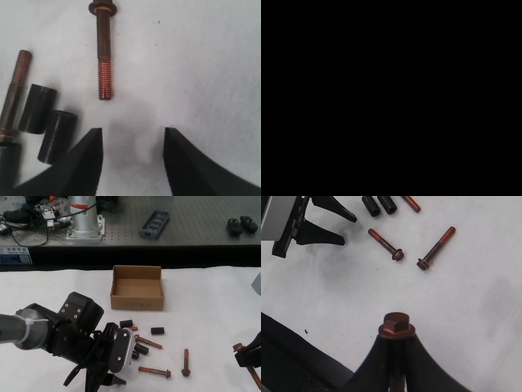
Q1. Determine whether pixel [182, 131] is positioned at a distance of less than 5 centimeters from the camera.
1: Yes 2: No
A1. 2

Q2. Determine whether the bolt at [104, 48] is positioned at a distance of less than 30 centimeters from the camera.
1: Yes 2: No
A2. 1

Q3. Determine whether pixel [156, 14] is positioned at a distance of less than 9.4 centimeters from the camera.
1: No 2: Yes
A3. 1

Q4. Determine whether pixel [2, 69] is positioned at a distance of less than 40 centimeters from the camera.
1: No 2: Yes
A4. 2

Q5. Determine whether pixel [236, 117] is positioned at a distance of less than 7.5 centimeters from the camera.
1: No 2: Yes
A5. 1

